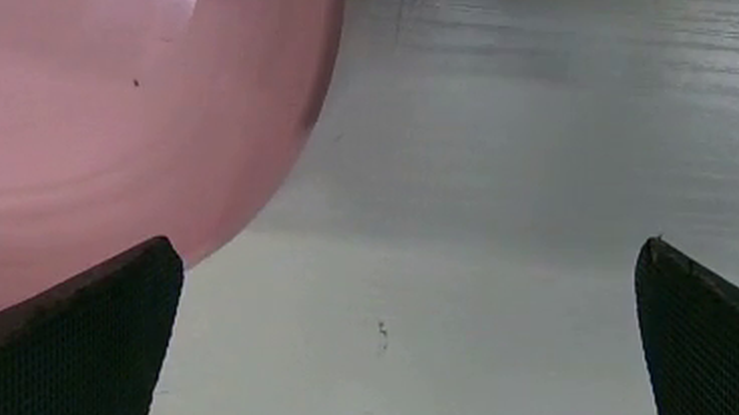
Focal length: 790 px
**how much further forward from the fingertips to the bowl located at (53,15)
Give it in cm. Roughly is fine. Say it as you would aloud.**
five centimetres

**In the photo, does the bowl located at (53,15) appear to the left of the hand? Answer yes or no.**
yes

